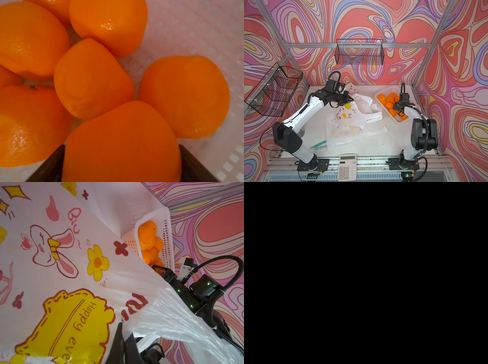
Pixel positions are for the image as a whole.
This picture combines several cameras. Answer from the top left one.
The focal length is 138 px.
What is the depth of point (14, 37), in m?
0.118
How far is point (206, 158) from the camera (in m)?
0.148
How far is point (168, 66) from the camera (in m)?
0.116
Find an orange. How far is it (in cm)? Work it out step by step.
Pixel: (122, 126)
Edges: (65, 148), (179, 148)
Size in pixels = 179 - 65 = 114 px
True size ≈ 6.5 cm
Depth = focal length * true size / size in pixels = 138 * 6.5 / 114 = 7.9 cm
